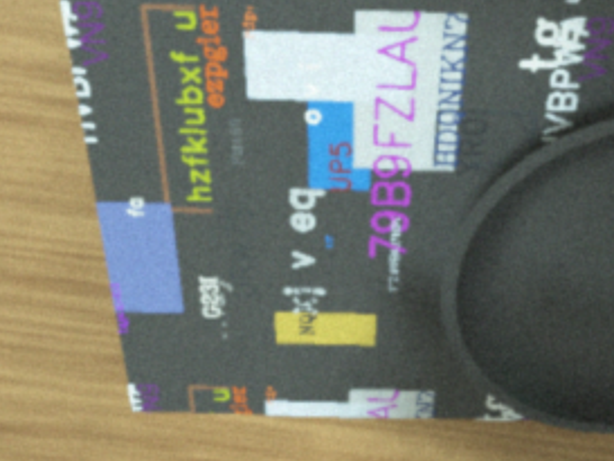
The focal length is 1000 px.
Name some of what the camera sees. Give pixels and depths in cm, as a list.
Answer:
- book (498, 25): 19.0 cm

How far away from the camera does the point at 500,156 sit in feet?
0.673

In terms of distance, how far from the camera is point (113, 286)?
0.755ft

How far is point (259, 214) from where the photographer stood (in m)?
0.217

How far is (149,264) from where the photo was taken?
226mm
